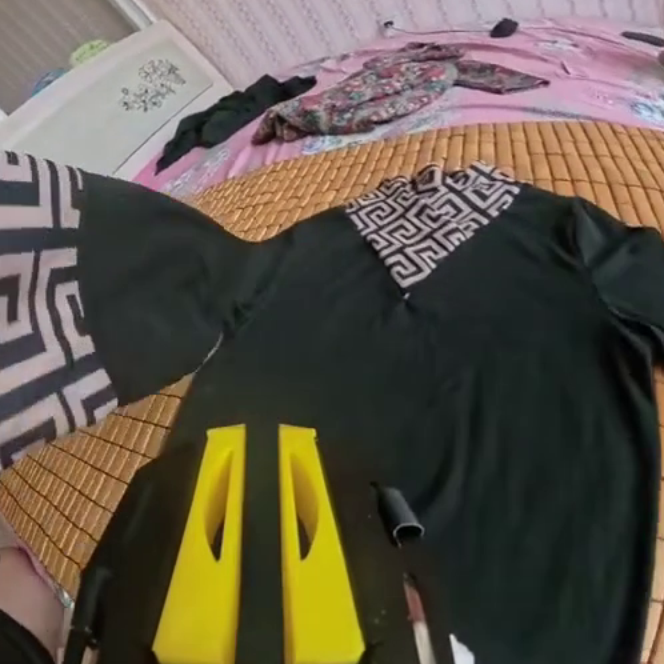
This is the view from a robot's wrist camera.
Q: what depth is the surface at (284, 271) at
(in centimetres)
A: About 45.2 cm
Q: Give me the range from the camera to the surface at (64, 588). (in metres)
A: About 0.270 m
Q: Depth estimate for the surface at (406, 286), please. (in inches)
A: About 14.3 in
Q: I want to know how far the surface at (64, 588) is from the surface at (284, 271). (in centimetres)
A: About 45.5 cm
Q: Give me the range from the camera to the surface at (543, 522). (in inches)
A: About 7.6 in
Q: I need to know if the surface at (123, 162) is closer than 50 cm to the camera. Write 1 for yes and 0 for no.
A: 0
